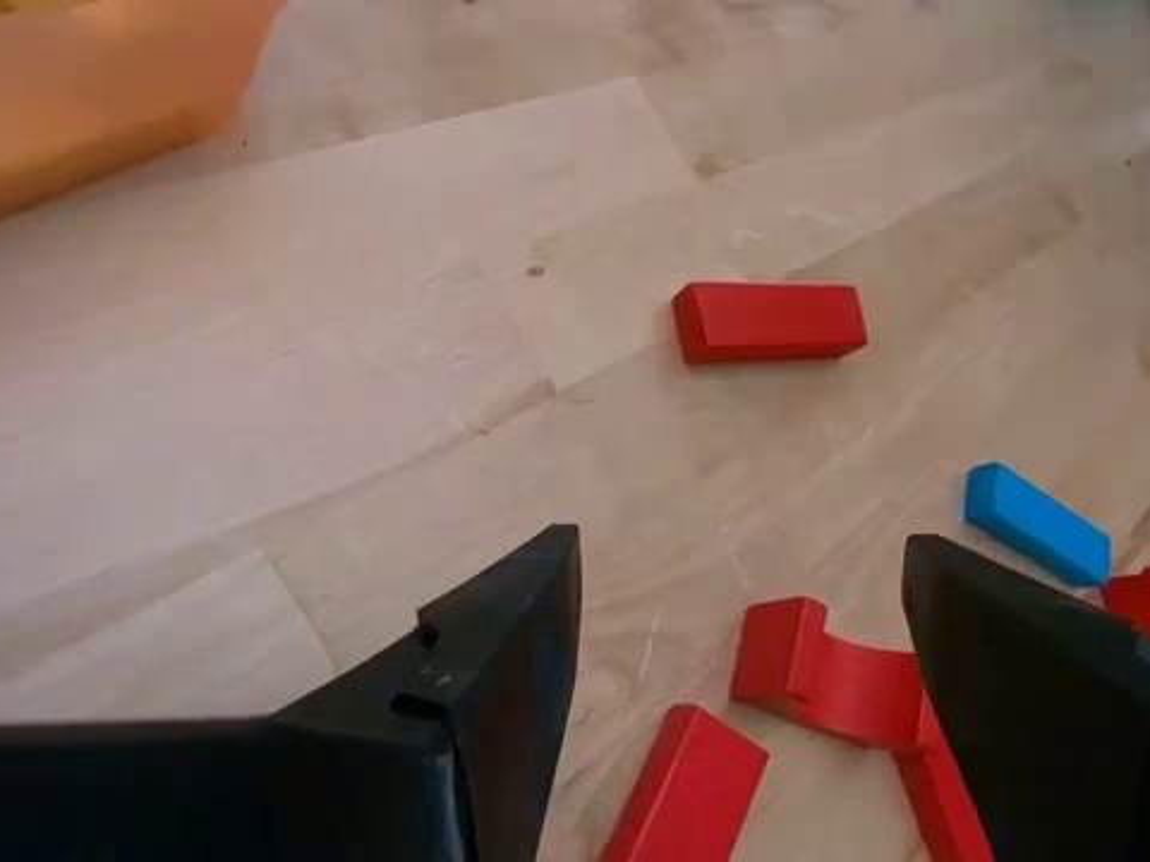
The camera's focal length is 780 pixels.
Which direction, right or left, gets the blue block near (1009, 506) over to the red block near (743, 322)?
Left
Is the width of the red block near (743, 322) too great for fingers that open to 5 centimetres? Yes or no?
No
If the robot picked up the blue block near (1009, 506), which way would it have to carry it in the image to reach the red block near (743, 322), down or up?
Up
